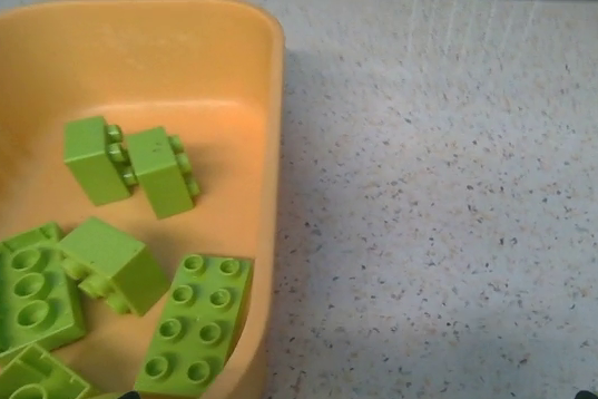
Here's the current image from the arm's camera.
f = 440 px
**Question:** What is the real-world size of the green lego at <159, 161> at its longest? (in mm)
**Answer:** 43 millimeters

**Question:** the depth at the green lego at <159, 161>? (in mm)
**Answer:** 203 millimeters

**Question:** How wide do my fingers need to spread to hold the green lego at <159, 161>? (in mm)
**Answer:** 24 millimeters

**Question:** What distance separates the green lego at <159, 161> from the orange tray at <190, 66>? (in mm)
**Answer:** 82 millimeters

